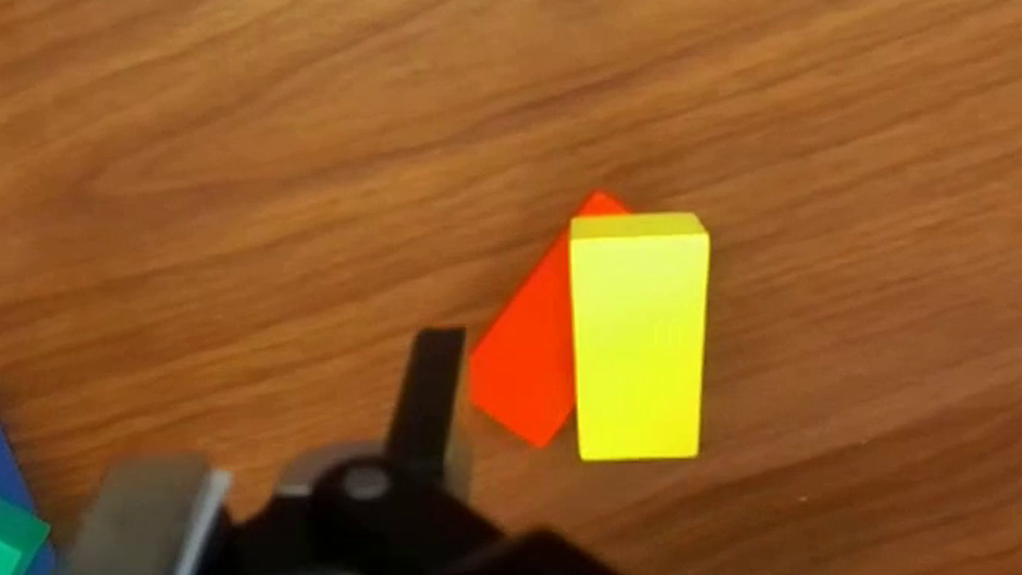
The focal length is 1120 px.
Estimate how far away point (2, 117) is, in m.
0.287
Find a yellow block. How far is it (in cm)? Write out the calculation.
Pixel: (639, 347)
Edge pixels: (575, 336), (704, 336)
Apparent span = 704 − 575 = 129 px
Physical span ≈ 2.9 cm
Depth = focal length × physical span ÷ apparent span = 1120 × 2.9 ÷ 129 = 25.2 cm
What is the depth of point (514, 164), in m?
0.287
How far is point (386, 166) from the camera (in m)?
0.288
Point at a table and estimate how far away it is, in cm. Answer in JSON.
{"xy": [938, 95], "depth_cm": 28.1}
